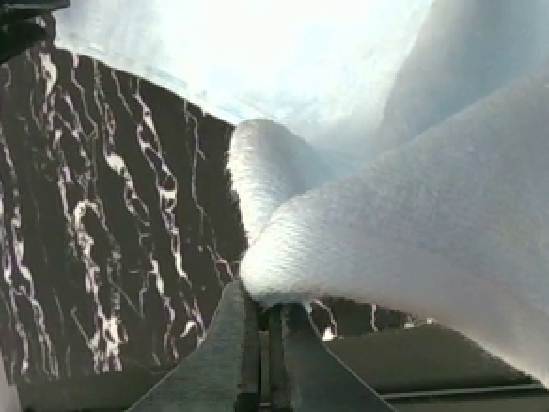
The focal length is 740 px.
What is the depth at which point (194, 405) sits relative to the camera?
0.287 feet

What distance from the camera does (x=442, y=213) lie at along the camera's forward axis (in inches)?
6.53

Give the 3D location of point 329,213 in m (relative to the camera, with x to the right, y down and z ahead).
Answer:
(0.011, 0.001, 0.144)

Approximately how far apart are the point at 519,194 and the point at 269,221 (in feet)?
0.260

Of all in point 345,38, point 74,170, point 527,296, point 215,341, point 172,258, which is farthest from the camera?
point 74,170

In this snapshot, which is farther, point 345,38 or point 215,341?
point 345,38

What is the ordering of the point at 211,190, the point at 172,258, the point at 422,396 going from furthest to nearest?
1. the point at 172,258
2. the point at 211,190
3. the point at 422,396

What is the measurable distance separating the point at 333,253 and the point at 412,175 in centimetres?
3.4

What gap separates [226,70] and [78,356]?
0.381 metres

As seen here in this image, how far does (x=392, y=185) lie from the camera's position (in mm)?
158

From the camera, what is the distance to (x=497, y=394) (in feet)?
1.278

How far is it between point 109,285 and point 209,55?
27.3cm

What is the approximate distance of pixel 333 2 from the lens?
0.388 metres

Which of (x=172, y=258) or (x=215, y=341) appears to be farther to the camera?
(x=172, y=258)

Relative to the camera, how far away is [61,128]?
698mm

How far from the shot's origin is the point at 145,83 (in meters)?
0.592

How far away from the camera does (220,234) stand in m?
0.541

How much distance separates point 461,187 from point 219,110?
1.027 feet

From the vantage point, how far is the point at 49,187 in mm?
724

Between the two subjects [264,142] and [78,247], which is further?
[78,247]

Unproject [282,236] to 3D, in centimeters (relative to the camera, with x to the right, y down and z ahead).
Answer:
(0.2, 0.6, 13.7)

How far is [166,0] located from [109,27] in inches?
2.97

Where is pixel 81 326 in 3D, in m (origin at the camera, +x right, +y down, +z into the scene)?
(-0.184, 0.115, 0.703)
